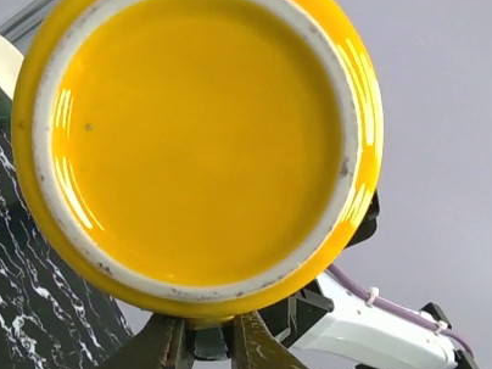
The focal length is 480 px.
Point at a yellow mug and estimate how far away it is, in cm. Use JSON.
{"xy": [196, 123], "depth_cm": 10.5}
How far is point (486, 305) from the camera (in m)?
0.79
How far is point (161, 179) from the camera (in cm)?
10.7
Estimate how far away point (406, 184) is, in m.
0.79
